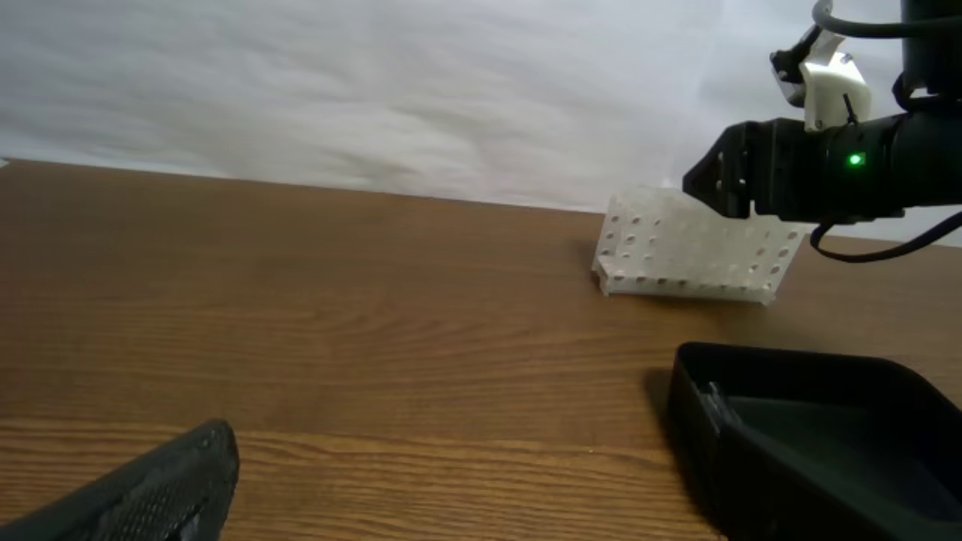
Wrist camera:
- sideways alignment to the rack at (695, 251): 20.1 centimeters to the right.
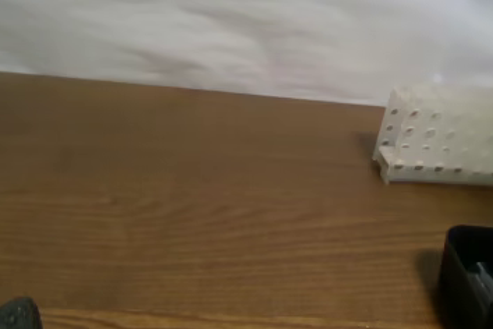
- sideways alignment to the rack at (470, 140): 20.5 centimeters to the right.
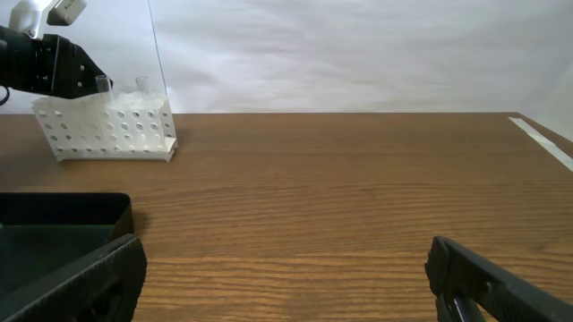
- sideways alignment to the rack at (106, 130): 28.4 centimeters to the left.
